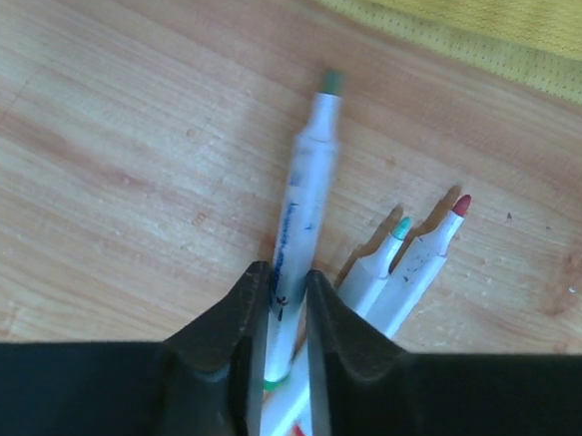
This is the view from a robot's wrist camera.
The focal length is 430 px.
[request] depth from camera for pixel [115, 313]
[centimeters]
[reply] 15.9 cm
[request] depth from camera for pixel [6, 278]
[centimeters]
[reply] 15.6 cm
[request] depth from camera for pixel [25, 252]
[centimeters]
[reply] 15.3 cm
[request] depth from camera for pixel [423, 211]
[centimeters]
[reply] 14.2 cm
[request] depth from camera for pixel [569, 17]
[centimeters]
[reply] 11.1 cm
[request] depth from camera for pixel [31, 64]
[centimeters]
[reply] 13.1 cm
